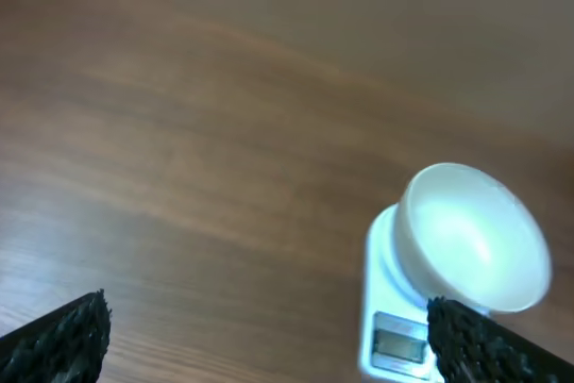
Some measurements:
Going 0.1 m along the direction the fingers point: short of the scale at (398, 357) still? Write 1 for yes and 0 for no. -> 1
Horizontal and vertical move so the jaws point at the scale at (398, 357)? (Unit: m) -> 0.124 right and 0.236 down
from the fingertips, is the bowl at (473, 256) under 0.2 m away
Write 1 for yes and 0 for no. -> 0
